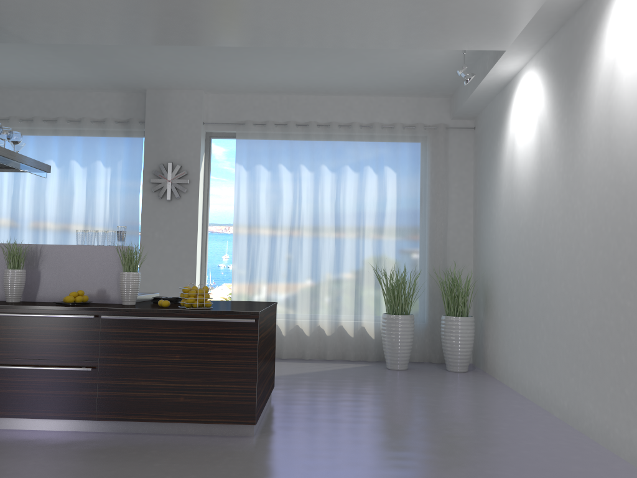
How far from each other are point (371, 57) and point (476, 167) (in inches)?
82.8

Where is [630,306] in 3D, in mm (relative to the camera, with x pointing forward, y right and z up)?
(3434, 1942, -420)

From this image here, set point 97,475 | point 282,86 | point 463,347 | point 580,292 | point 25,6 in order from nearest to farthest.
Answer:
1. point 97,475
2. point 580,292
3. point 25,6
4. point 463,347
5. point 282,86

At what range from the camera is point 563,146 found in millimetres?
4482

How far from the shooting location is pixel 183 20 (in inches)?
181

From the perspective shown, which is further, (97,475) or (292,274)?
(292,274)

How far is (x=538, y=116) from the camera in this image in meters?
5.04

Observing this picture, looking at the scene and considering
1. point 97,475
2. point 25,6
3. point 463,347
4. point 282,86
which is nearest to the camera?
point 97,475

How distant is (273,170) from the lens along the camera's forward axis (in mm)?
7268

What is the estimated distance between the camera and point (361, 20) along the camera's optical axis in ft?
14.8

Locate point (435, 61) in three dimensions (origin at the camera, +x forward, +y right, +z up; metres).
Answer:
(6.14, 1.30, 1.97)

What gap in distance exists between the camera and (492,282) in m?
6.32

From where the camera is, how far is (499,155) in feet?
20.2

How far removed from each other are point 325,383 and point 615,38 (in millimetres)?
3939

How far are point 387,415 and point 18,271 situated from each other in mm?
3042

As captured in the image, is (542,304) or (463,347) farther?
(463,347)

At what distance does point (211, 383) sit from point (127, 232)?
407cm

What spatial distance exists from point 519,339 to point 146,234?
4.69 meters

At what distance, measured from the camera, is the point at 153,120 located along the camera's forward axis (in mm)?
7280

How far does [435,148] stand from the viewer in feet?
23.8

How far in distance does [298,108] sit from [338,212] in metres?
1.51

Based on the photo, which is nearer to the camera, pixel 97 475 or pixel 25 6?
pixel 97 475

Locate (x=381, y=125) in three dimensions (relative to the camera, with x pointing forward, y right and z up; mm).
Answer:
(7275, 824, 1497)
